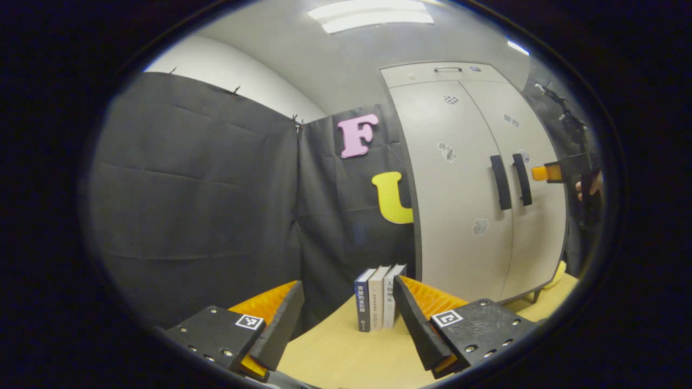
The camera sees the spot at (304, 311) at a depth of 1.023 m.
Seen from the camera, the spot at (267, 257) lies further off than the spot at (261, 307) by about 0.702 m.
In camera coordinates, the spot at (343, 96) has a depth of 2.123 m.
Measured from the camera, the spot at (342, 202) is 1.057 m away.
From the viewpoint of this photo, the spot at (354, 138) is 1.090 m away.
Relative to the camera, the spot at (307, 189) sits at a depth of 1.096 m.
